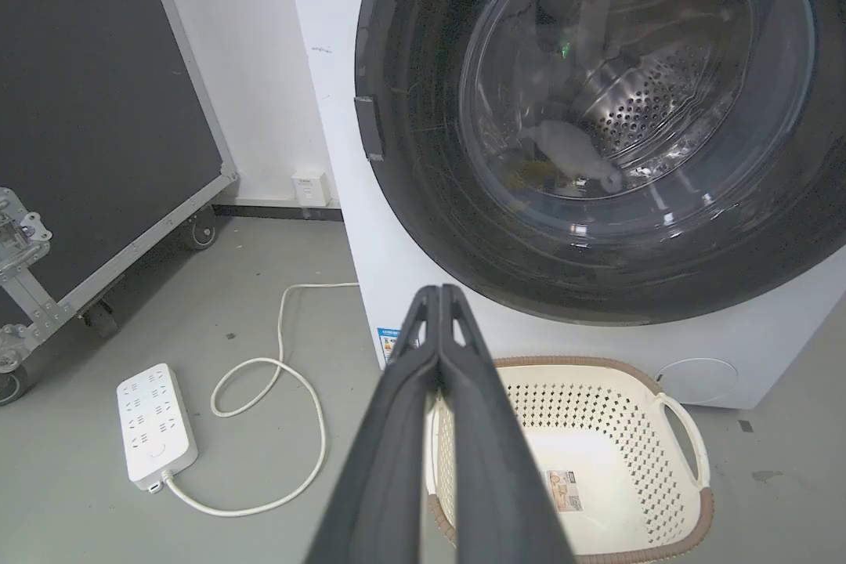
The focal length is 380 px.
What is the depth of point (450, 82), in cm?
37.8
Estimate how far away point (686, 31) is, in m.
0.343
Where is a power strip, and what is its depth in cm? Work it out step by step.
Location: (160, 447)
Edges: (123, 437), (188, 419)
Size in pixels = √((188 - 123)² + (437 - 419)²) = 67 px
Actual size ≈ 11.3 cm
Depth = focal length · actual size / size in pixels = 380 · 11.3 / 67 = 64.1 cm
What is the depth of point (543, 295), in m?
0.469
